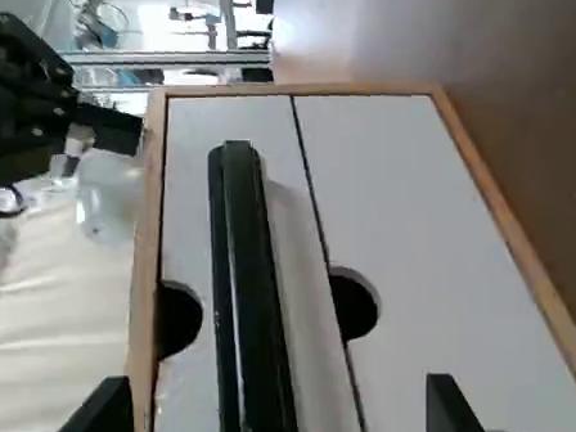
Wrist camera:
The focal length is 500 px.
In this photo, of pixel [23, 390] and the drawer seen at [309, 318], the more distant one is pixel [23, 390].
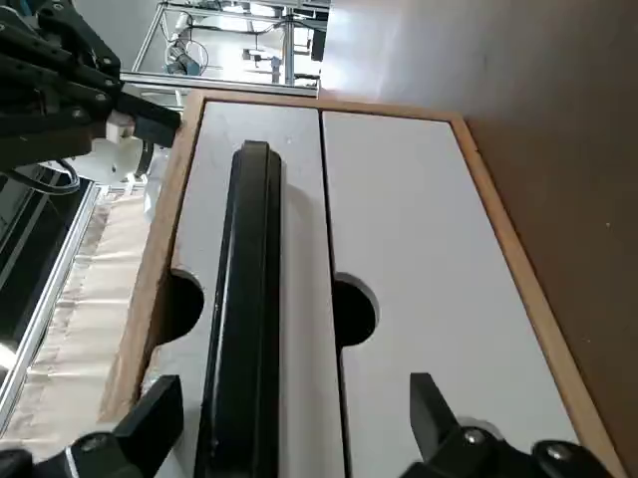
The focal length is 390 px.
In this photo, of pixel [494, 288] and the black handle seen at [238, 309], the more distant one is pixel [494, 288].
